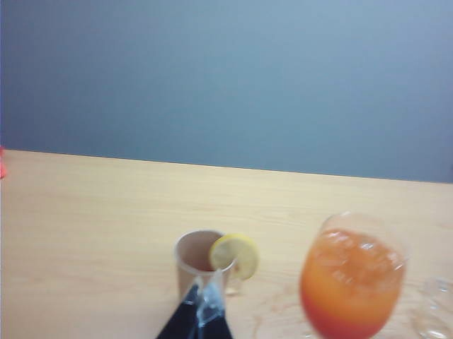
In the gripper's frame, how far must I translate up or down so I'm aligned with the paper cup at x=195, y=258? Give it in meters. down by 0.216 m
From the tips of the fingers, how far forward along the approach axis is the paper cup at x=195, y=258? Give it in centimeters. 23.8 cm
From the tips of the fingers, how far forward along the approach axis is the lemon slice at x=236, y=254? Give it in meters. 0.212 m
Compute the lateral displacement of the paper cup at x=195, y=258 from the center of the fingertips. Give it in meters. left by 0.041 m
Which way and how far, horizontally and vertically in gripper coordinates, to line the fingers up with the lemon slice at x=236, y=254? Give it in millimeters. right by 11 mm and down by 185 mm
